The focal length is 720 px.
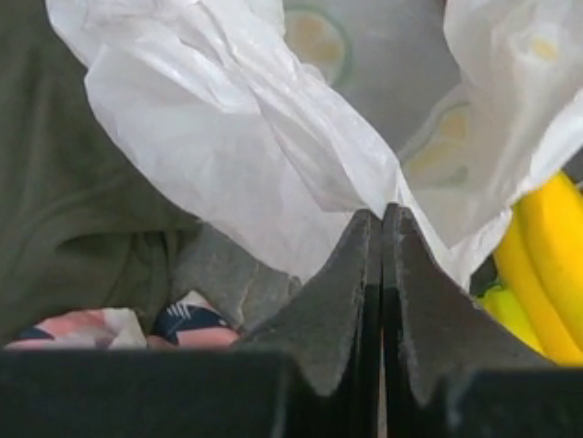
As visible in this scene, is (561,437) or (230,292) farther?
(230,292)

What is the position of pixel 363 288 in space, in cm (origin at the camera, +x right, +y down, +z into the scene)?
(1.0, 1.0, 10.2)

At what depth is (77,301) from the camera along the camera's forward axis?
36.3cm

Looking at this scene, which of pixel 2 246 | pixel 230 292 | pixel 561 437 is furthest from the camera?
pixel 230 292

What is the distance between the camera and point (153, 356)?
3.6cm

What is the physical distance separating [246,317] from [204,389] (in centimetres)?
36.9

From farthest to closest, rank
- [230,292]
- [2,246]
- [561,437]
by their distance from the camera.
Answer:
[230,292], [2,246], [561,437]

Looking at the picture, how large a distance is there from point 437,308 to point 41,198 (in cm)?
29.8

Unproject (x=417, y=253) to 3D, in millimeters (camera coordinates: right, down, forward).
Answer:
(20, 6, 116)

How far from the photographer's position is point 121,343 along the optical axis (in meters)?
0.348

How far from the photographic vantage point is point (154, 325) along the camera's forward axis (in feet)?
1.277

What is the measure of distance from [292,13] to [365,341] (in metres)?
0.360

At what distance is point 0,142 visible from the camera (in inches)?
15.23

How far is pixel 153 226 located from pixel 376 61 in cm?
15.4

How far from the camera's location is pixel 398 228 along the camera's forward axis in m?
0.131

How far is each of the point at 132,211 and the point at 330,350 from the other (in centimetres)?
30.1

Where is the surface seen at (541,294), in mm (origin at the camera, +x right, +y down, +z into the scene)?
(112, 34, 316)

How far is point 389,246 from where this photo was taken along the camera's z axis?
12.1 centimetres

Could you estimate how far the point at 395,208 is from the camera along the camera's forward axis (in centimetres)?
14.2

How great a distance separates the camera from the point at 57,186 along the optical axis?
0.363 meters

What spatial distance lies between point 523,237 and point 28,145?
0.822 ft

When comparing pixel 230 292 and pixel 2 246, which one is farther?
pixel 230 292
